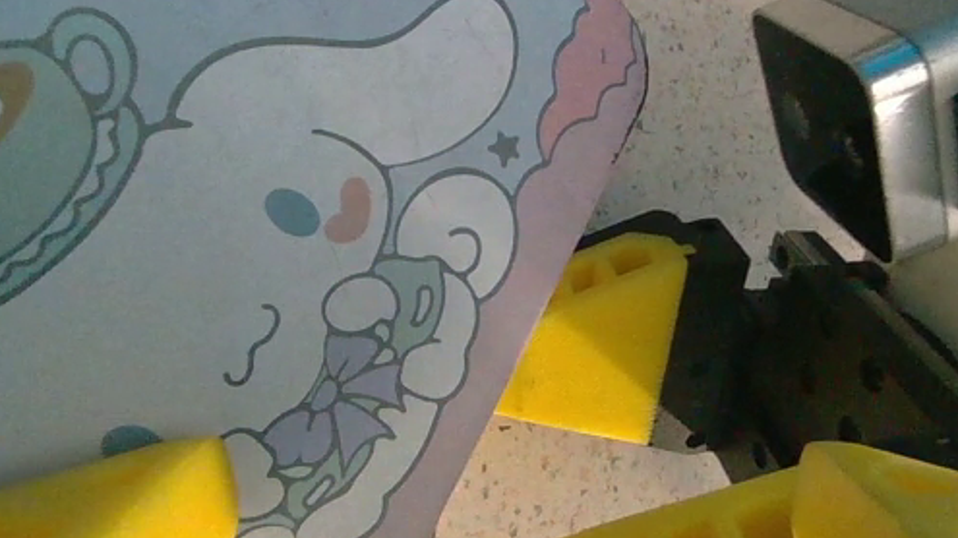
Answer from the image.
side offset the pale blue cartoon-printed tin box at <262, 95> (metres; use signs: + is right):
-0.03
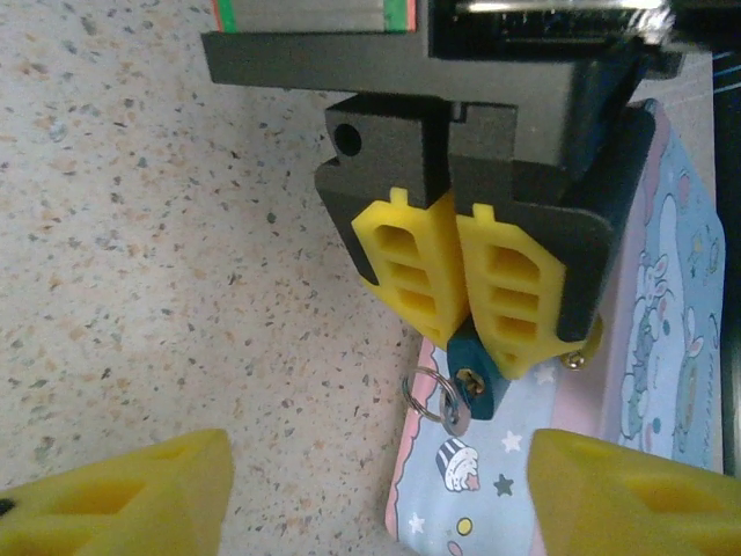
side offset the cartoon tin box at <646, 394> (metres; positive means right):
0.09
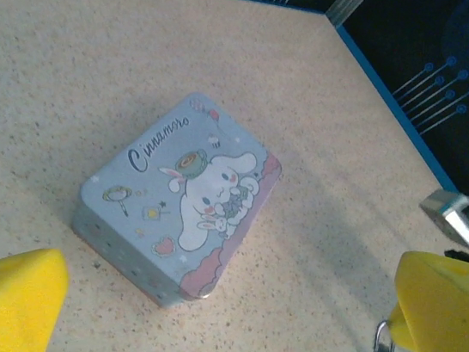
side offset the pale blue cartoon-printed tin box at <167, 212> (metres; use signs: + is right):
-0.05
